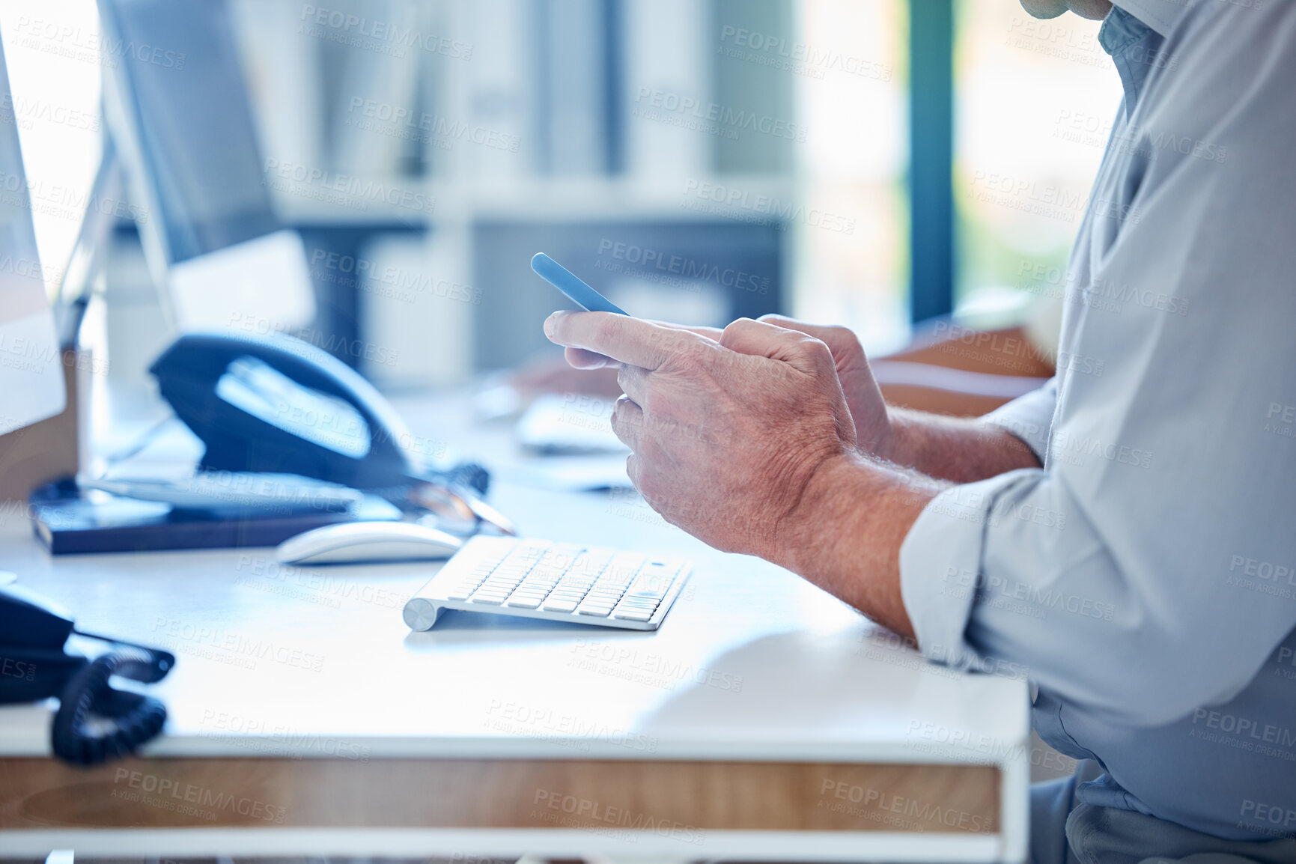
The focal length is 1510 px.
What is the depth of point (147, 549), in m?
0.847
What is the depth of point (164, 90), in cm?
109.8
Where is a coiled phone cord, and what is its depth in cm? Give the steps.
Position in the image: (108, 706)
Edges: (67, 761), (148, 652)
Size in the image = √((148 - 67)² + (761 - 652)²) = 136 px
Physical size ≈ 5.3 cm
Distance from the camera = focal length · physical size / size in the image = 1510 · 5.3 / 136 = 58.8 cm
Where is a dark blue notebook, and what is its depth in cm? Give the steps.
Position in the image: (170, 522)
Edges: (33, 522), (398, 517)
Size in the image = √((398 - 33)² + (522 - 517)²) = 365 px
Physical size ≈ 20.8 cm
Distance from the camera = focal length · physical size / size in the image = 1510 · 20.8 / 365 = 86.0 cm
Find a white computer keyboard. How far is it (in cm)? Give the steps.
Position in the image: (551, 585)
Edges: (418, 590), (680, 585)
Size in the image = √((680 - 418)² + (590 - 585)²) = 262 px
Physical size ≈ 12.7 cm
Distance from the camera = focal length · physical size / size in the image = 1510 · 12.7 / 262 = 73.2 cm
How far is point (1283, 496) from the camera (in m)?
0.614
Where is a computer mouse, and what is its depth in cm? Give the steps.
Position in the image: (368, 544)
Edges: (275, 551), (462, 540)
Size in the image = √((462 - 275)² + (551 - 540)²) = 187 px
Physical size ≈ 10.1 cm
Distance from the camera = focal length · physical size / size in the image = 1510 · 10.1 / 187 = 81.6 cm
